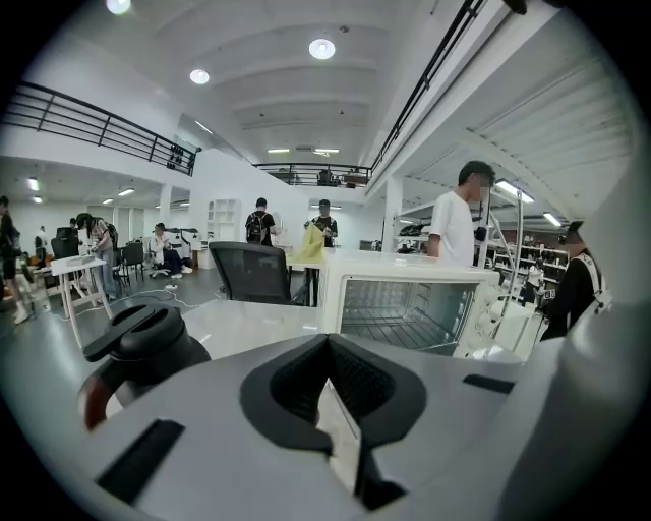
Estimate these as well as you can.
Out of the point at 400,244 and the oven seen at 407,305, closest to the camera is the oven seen at 407,305.
